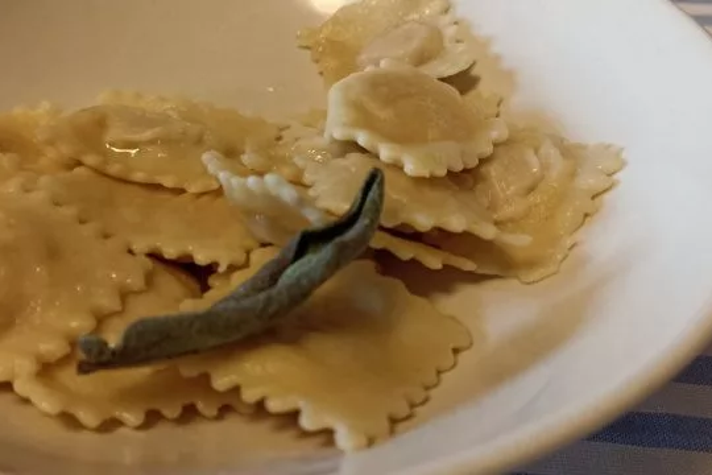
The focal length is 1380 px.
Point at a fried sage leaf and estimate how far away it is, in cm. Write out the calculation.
Position in the image: (252, 293)
Edge pixels: (81, 372), (379, 219)
Span in pixels = sqrt((379 - 81)^2 + (372 - 219)^2) = 335 px
Actual span ≈ 5.5 cm
Depth = focal length * actual span / span in pixels = 1380 * 5.5 / 335 = 22.7 cm
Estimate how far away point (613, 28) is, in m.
0.291
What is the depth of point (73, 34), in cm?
33.0
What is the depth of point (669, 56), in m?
0.272
